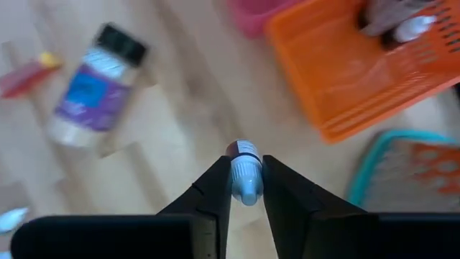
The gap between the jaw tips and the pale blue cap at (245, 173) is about 1.1 cm.
